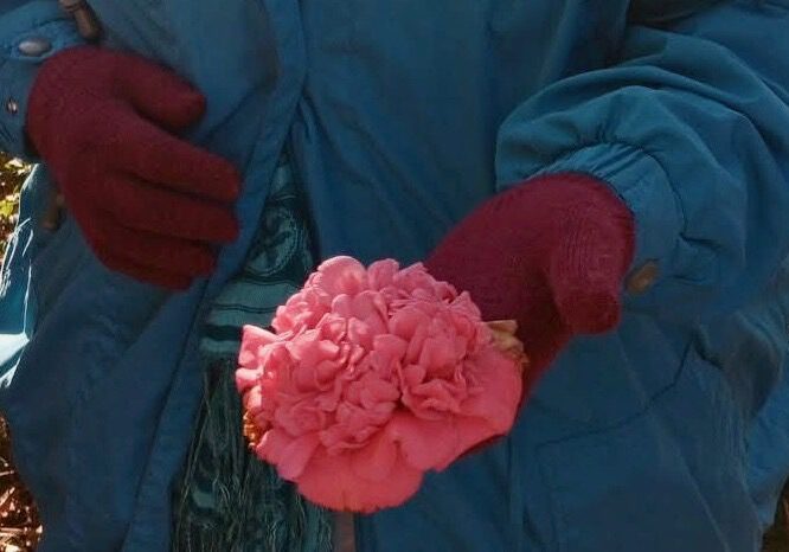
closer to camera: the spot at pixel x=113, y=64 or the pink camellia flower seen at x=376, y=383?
Depth-wise, of the spot at pixel x=113, y=64 and the pink camellia flower seen at x=376, y=383, the nearer is the pink camellia flower seen at x=376, y=383.

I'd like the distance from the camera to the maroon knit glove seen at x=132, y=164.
From the lens, the maroon knit glove seen at x=132, y=164 is about 1.144 m away.

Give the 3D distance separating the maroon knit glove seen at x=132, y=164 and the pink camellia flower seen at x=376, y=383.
Going straight from the maroon knit glove seen at x=132, y=164 to the pink camellia flower seen at x=376, y=383 covers 0.284 m.

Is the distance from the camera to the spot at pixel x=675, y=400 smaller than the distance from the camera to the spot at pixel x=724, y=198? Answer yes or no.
No

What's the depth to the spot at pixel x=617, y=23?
The range from the camera to the spot at pixel x=617, y=23 is 1.113 m.

